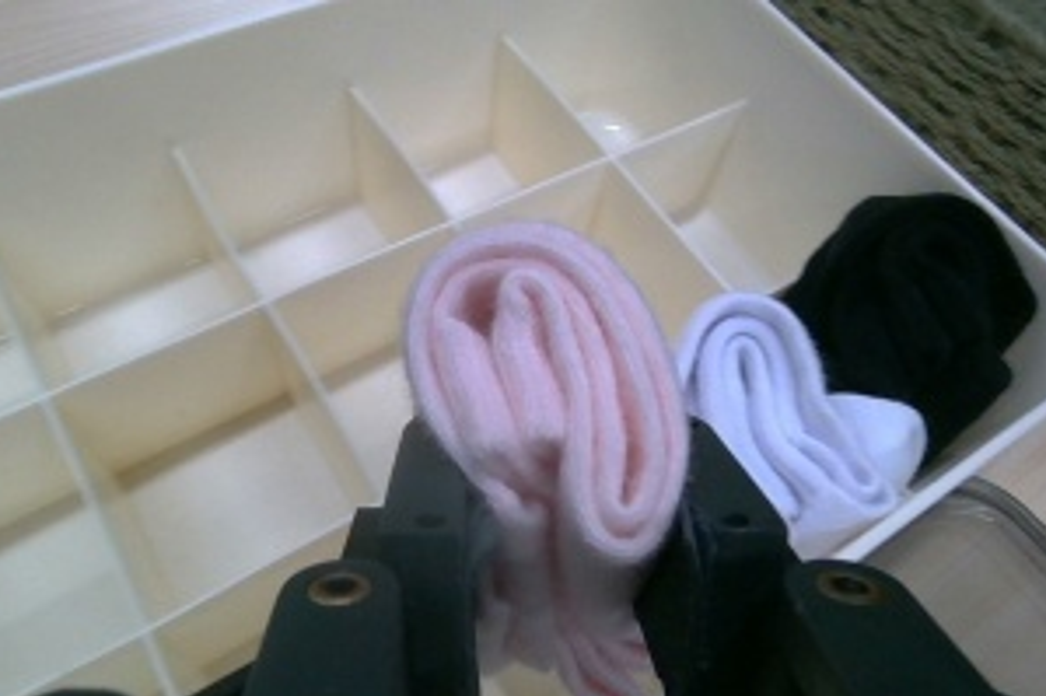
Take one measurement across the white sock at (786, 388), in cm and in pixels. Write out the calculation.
Actual span ≈ 6.0 cm
Edges: (717, 298), (883, 514)
Span in the image = √((883 - 717)² + (514 - 298)²) = 272 px
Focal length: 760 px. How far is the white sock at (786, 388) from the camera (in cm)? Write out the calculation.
Depth = focal length · actual span / span in the image = 760 · 6.0 / 272 = 16.8 cm
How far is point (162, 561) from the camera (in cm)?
21.0
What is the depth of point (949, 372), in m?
0.187
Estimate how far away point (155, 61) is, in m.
0.200
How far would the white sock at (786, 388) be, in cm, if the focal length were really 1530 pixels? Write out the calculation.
Depth = focal length · actual span / span in the image = 1530 · 6.0 / 272 = 33.8 cm
